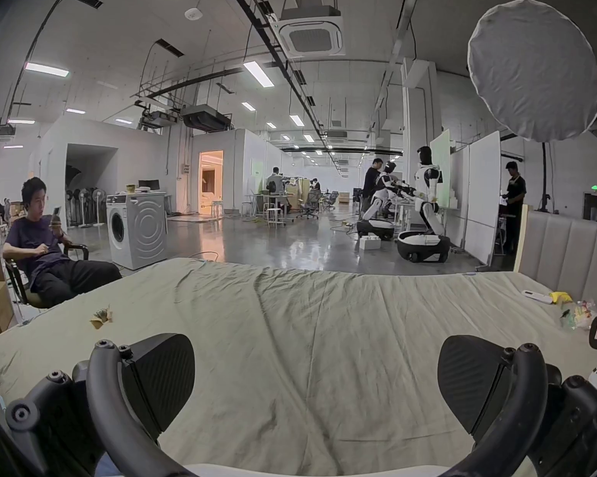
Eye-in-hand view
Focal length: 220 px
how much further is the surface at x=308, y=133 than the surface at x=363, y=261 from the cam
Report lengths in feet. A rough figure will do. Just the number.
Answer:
14
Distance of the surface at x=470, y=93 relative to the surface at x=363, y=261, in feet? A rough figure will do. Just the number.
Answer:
22
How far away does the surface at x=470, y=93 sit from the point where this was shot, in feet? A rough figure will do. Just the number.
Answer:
14
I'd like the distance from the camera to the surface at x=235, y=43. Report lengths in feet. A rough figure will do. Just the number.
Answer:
12
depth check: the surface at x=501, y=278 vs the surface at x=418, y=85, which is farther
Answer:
surface at x=418, y=85
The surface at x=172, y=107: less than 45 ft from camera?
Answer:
Yes
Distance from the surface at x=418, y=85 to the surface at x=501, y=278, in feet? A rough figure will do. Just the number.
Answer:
21
